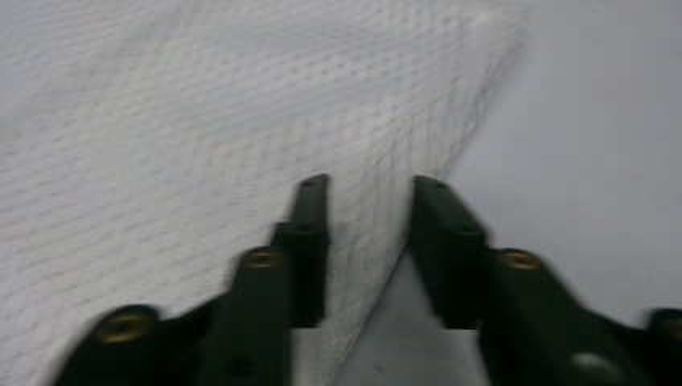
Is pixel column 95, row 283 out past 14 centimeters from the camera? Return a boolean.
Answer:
False
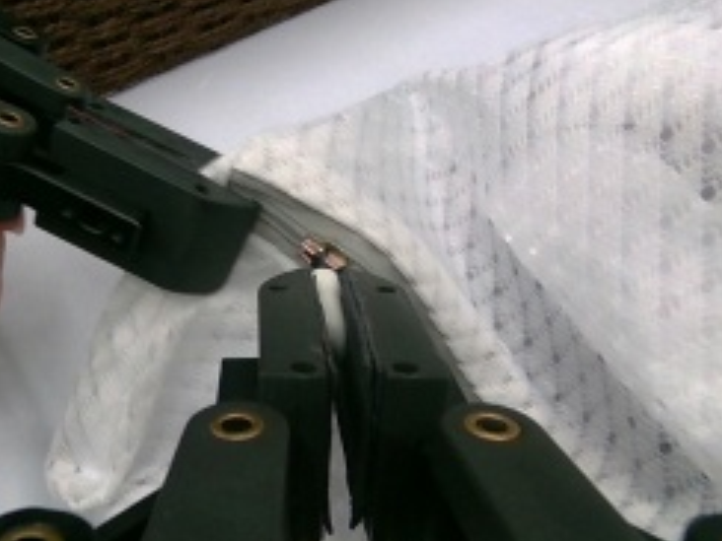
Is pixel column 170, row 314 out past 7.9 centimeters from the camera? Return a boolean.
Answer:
True
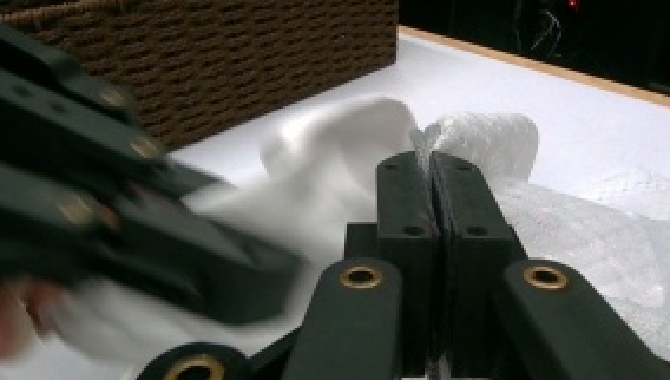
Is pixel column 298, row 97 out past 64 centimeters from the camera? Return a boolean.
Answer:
False
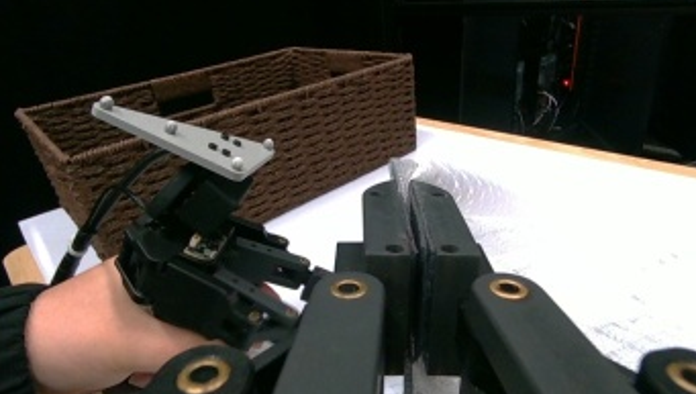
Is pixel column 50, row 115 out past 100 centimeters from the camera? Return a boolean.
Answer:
False
